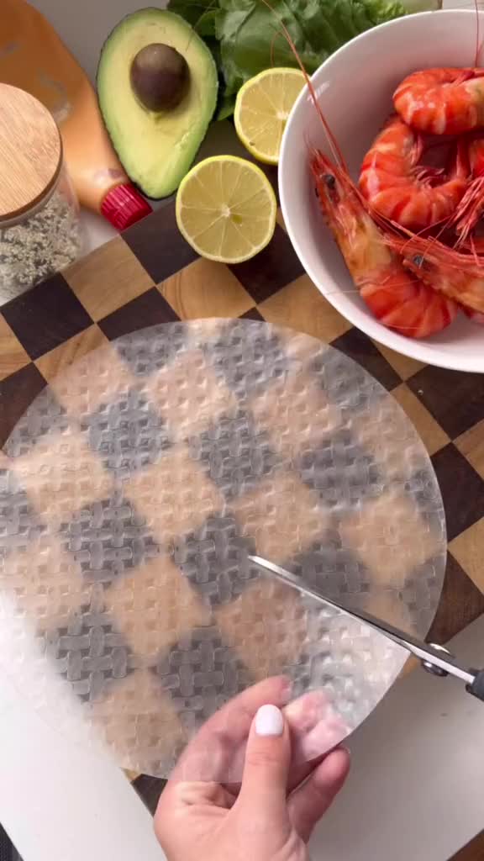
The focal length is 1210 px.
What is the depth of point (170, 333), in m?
0.64
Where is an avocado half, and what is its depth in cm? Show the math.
Location: (145, 128)
Edges: (150, 8), (160, 196)
Apparent size = √((160 - 150)² + (196 - 8)²) = 188 px
Real size ≈ 10.3 cm
Depth = focal length · real size / apparent size = 1210 · 10.3 / 188 = 66.3 cm
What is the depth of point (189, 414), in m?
0.63
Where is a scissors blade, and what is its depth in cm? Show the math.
Location: (375, 623)
Edges: (249, 557), (475, 677)
Apparent size = √((475 - 249)² + (677 - 557)²) = 256 px
Real size ≈ 12.1 cm
Depth = focal length · real size / apparent size = 1210 · 12.1 / 256 = 57.2 cm
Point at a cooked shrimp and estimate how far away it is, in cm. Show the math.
Location: (376, 259)
Edges: (310, 161), (427, 333)
Apparent size = √((427 - 310)² + (333 - 161)²) = 208 px
Real size ≈ 10.3 cm
Depth = focal length · real size / apparent size = 1210 · 10.3 / 208 = 59.9 cm
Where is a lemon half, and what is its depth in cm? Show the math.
Location: (227, 209)
Edges: (212, 157), (241, 261)
Apparent size = √((241 - 212)² + (261 - 157)²) = 108 px
Real size ≈ 5.5 cm
Depth = focal length · real size / apparent size = 1210 · 5.5 / 108 = 61.6 cm
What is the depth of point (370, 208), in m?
0.60
